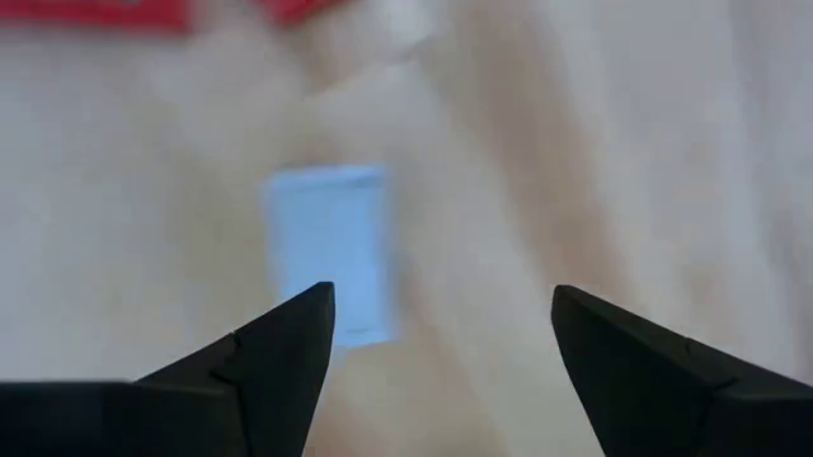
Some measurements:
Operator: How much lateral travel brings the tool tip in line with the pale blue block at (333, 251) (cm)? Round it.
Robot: Just about 3 cm left.
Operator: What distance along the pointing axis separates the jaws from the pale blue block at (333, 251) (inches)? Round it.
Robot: 1 in ahead.
